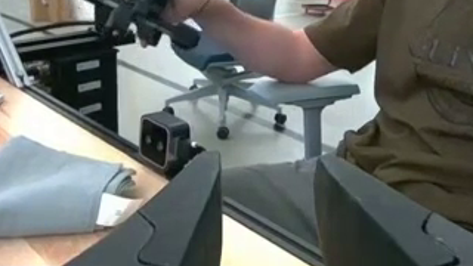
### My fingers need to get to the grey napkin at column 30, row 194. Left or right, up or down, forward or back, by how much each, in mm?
Left 177 mm; down 167 mm; forward 252 mm

